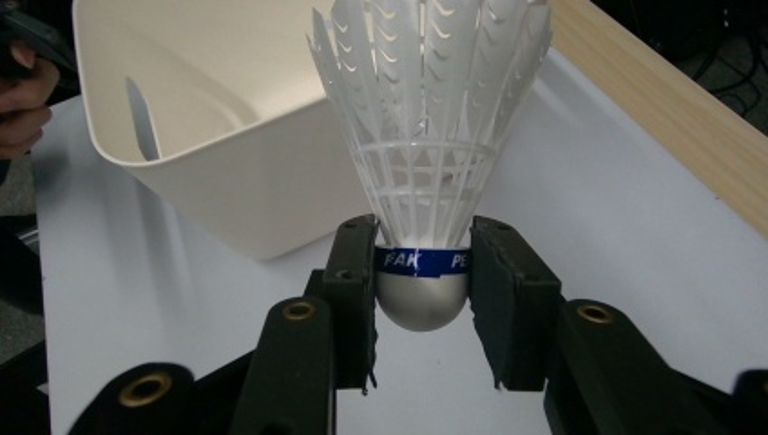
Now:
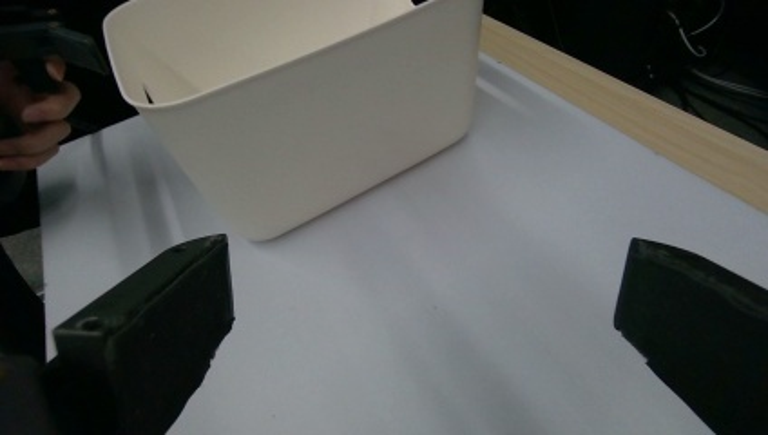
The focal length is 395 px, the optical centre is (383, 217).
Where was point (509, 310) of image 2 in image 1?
hidden
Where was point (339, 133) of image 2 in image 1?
[351, 167]
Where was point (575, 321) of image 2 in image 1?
hidden
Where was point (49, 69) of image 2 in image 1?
[16, 55]
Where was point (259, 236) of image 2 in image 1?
[260, 257]
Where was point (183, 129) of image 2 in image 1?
[165, 184]
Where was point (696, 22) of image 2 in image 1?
out of view
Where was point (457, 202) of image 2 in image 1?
hidden
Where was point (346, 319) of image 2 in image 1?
hidden
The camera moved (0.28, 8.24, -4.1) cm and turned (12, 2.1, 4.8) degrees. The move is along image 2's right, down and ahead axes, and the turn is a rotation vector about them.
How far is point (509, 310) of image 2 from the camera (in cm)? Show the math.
Match in image 1: hidden, so can't triangulate
Estimated depth ≈ 27.0 cm
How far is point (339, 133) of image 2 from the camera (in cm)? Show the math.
Match in image 1: (351, 167)
Lens distortion: small
With the camera's turn undone = (351, 167) rotated by (-12, -2.1, -4.8) degrees = (336, 253)
Shift in y = 253 - 133 = 120 px
Pixels from centre = 253 - 217 = 36 px
Depth = (focal length × move down - pixels from centre × move ahead) / shift = (395 × 8.24 - 36 × (-4.1)) / 120 = (3254.8 - (-147.6)) / 120 = 3402.4 / 120 = 28.4 cm
